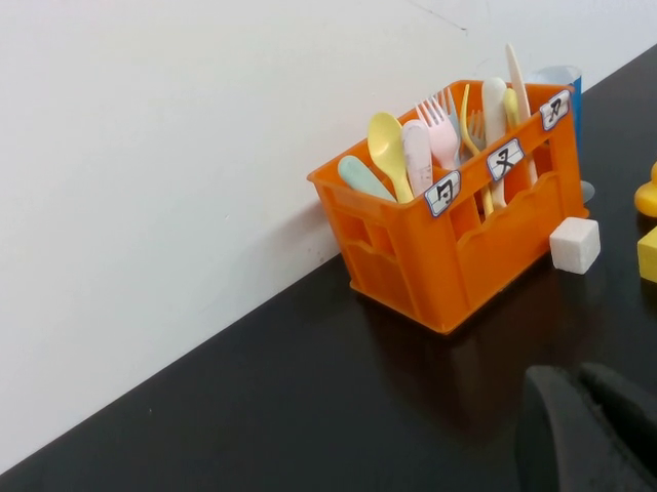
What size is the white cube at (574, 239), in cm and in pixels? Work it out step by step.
Real span ≈ 4.8 cm
Opposite edges: (574, 217), (574, 273)
Span in the image = 273 - 217 = 56 px
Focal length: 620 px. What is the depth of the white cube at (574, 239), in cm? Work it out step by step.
Depth = focal length * real span / span in the image = 620 * 4.8 / 56 = 53.1 cm
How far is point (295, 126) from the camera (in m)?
0.63
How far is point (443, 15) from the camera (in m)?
0.69
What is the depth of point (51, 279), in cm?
54.7
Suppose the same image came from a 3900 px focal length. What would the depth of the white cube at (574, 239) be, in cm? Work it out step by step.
Depth = focal length * real span / span in the image = 3900 * 4.8 / 56 = 334.3 cm
